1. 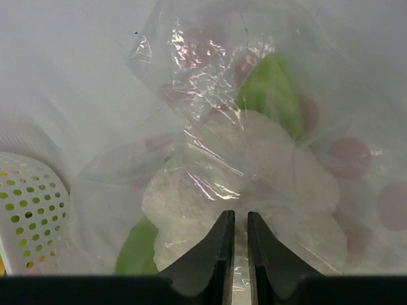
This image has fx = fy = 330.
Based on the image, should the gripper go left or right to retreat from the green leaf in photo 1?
left
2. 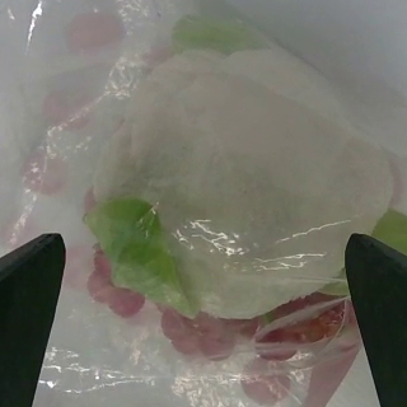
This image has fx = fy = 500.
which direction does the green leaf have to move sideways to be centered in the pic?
right
